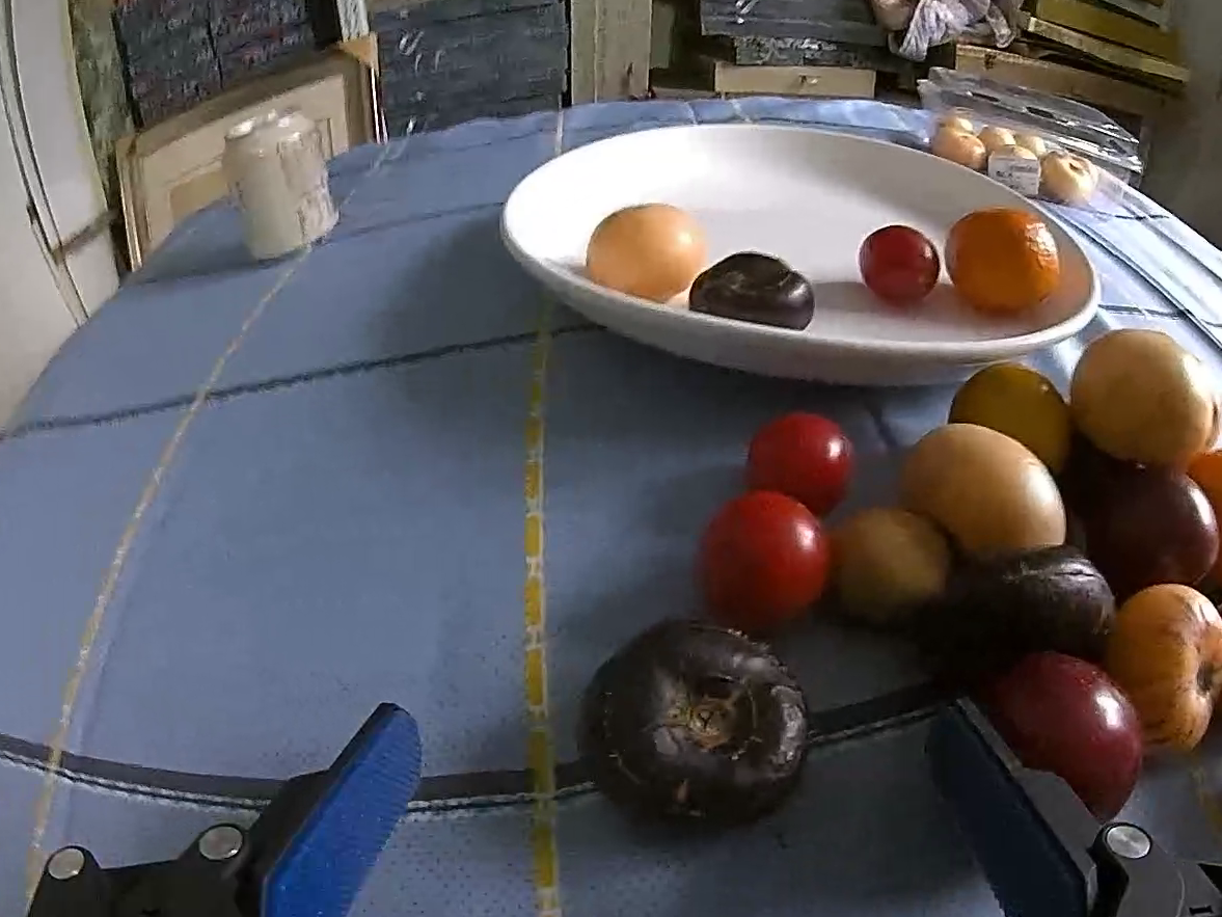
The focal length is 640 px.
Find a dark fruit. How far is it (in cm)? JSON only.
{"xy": [694, 718], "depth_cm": 10.8}
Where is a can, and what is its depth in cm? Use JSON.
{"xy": [272, 155], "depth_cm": 26.3}
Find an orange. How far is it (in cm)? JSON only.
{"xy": [999, 253], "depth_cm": 20.4}
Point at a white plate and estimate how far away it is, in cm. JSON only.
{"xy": [791, 192], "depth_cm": 31.6}
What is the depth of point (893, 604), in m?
0.134
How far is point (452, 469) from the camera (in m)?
0.183
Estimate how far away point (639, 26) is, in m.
0.990
